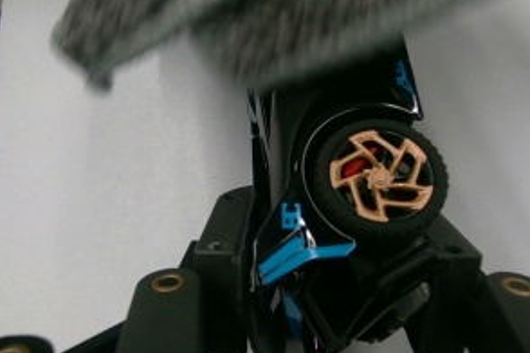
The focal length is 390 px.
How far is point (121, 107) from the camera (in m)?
0.16
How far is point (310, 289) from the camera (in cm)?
7.2
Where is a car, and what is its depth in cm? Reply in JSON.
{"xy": [352, 175], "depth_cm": 6.8}
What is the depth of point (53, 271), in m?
0.13
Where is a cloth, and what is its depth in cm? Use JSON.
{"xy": [282, 26], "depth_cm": 8.0}
